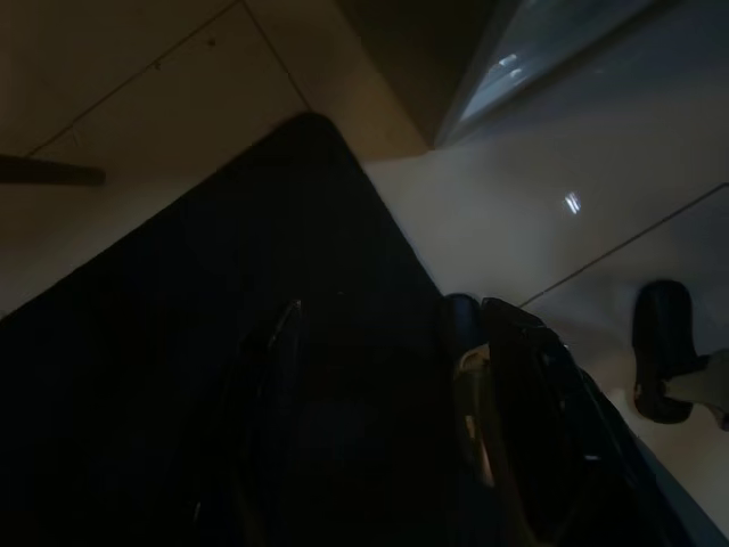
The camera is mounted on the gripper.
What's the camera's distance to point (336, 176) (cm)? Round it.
The camera is 63 cm from point (336, 176).
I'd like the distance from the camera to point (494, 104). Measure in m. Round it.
It's 0.53 m away.
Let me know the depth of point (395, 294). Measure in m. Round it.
I'd say 0.64 m.
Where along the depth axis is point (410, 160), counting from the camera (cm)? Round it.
Point (410, 160) sits about 62 cm away.
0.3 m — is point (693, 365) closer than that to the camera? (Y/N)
N
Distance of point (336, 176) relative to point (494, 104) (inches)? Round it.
Around 9 in, point to point.
